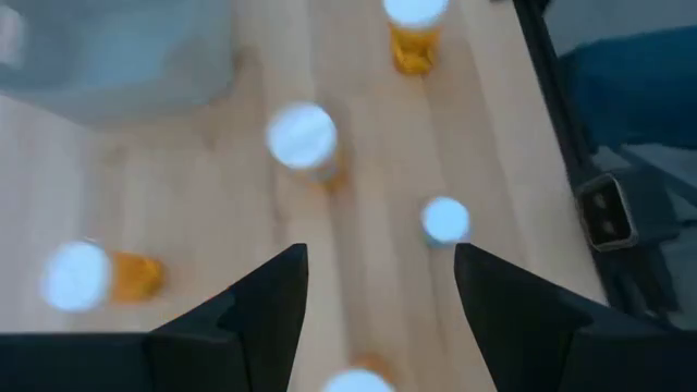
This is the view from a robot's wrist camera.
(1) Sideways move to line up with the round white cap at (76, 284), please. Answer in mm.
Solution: 192 to the left
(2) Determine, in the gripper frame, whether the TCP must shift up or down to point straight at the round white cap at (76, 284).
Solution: down
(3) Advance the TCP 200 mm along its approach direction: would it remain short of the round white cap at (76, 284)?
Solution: no
